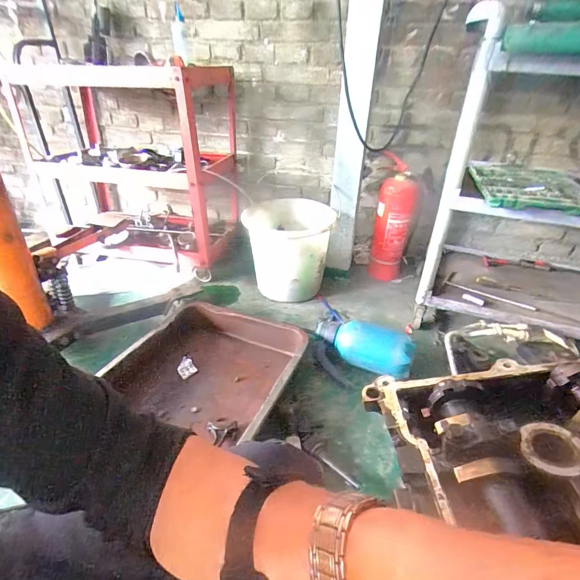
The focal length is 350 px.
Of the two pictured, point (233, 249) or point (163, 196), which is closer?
point (233, 249)

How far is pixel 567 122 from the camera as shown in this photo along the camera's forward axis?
3.921ft

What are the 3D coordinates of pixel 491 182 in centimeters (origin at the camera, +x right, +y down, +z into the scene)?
(58.2, -31.0, 101.2)

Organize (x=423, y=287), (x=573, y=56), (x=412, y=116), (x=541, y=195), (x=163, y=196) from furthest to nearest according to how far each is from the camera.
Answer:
(x=163, y=196) → (x=412, y=116) → (x=423, y=287) → (x=541, y=195) → (x=573, y=56)

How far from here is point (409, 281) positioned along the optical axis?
1.453m

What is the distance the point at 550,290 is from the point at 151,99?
1581mm

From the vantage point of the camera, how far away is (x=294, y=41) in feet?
3.966

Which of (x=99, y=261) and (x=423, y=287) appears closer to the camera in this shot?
(x=423, y=287)

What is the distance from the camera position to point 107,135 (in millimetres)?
1484

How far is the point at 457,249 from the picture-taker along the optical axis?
1.360m

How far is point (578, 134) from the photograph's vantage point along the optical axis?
1.215 m

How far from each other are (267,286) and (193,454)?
42.01 inches

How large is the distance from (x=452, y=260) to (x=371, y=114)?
0.611 metres

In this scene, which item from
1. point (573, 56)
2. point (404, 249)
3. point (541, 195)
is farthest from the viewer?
point (404, 249)

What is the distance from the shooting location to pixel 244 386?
98.7cm

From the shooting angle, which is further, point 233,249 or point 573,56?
point 233,249

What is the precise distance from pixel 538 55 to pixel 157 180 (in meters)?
1.098

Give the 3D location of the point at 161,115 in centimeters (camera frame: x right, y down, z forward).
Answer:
(-48.4, -65.9, 132.1)

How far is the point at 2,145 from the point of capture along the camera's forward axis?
1.549 meters

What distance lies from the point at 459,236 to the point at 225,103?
1.075m

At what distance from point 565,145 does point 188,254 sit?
1.417m

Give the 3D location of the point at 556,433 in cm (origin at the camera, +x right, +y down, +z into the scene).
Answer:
(18.9, 10.2, 24.9)

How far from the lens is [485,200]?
2.988 feet
